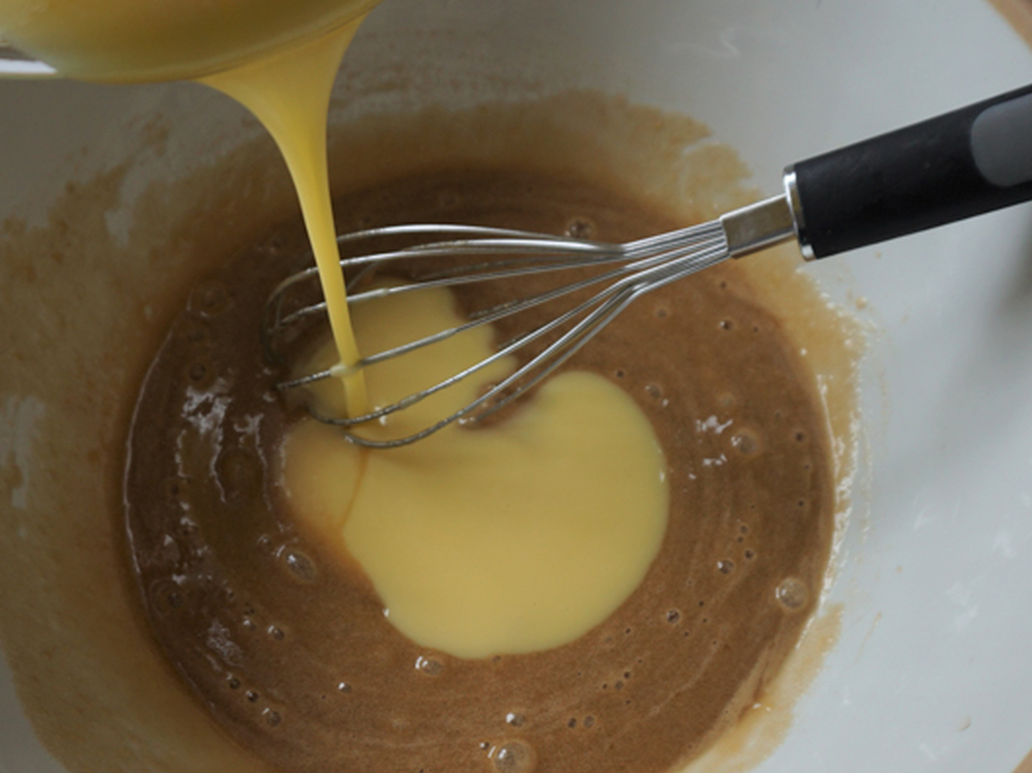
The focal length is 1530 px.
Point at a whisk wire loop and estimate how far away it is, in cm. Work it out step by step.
Pixel: (496, 264)
Endpoints: (274, 346), (730, 252)
Span in pixels = sqrt((730 - 274)^2 + (346 - 252)^2) = 466 px
Physical span ≈ 10.0 cm
Depth = focal length * physical span / span in pixels = 1530 * 10.0 / 466 = 32.8 cm
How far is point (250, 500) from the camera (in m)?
0.333
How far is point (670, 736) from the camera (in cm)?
29.9
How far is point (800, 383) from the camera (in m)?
0.329
